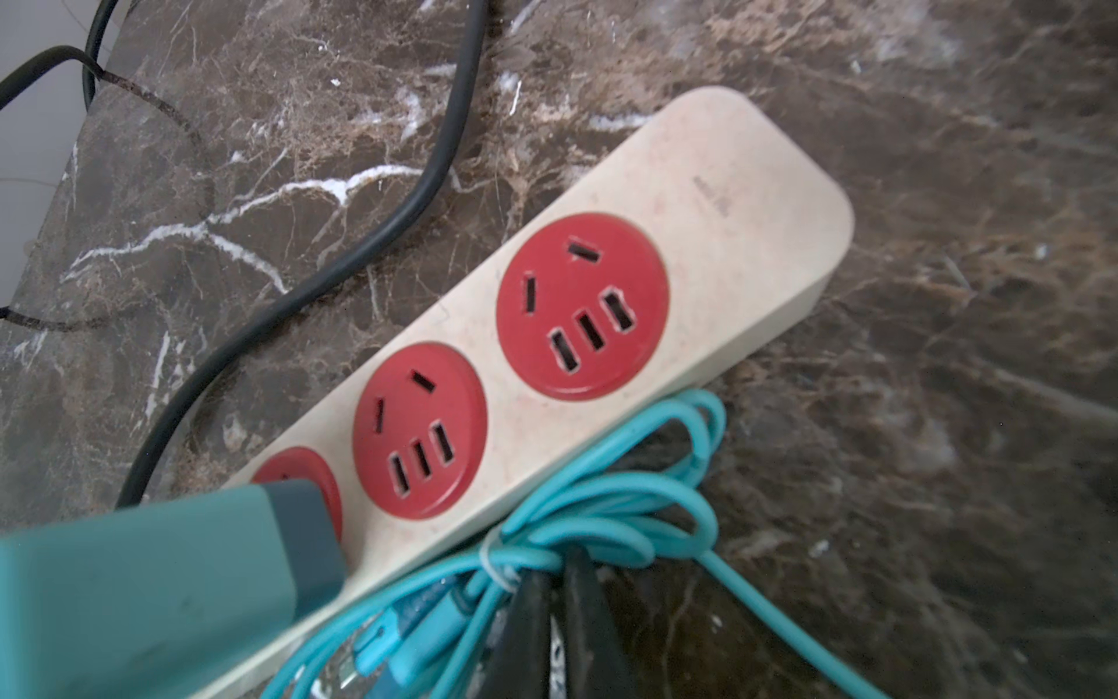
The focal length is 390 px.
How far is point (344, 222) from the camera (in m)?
0.158
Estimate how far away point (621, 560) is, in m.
0.088
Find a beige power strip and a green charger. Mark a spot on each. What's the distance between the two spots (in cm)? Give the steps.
Beige power strip: at (743, 216), depth: about 7.1 cm
Green charger: at (145, 595), depth: about 6.2 cm
Gap in the image plane: about 11.6 cm
Depth gap = 7.1 - 6.2 = 0.9 cm
Total distance = sqrt(gap in the image plane^2 + depth gap^2) = sqrt(11.6^2 + 0.9^2) = 11.6 cm
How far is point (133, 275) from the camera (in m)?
0.218
